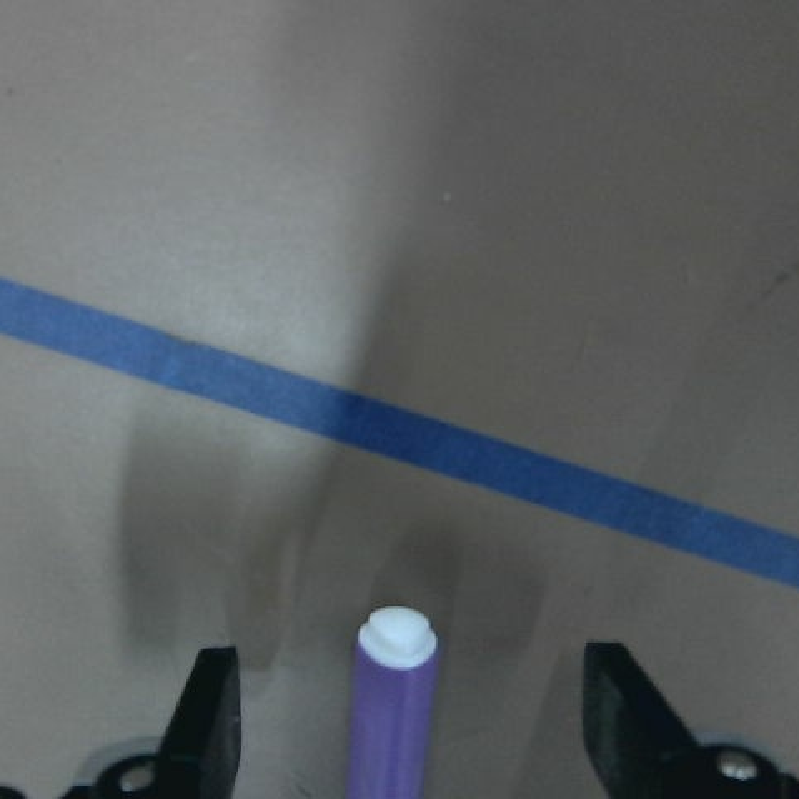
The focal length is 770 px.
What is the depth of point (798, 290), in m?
0.14
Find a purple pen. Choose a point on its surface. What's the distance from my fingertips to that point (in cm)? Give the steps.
Where the fingertips would meet: at (409, 679), depth ~ 16.0 cm
Purple pen: at (395, 678), depth ~ 14.7 cm
Forward = object depth - fingertip depth = 14.7 - 16.0 = -1.3 cm
Right of the fingertips ~ -0.4 cm
Down from the fingertips ~ -0.5 cm
Distance = sqrt(forward**2 + right**2 + down**2) = sqrt((-1.3)**2 + (-0.4)**2 + (-0.5)**2) = 1.4 cm
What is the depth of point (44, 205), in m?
0.14
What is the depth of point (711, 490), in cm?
14.9
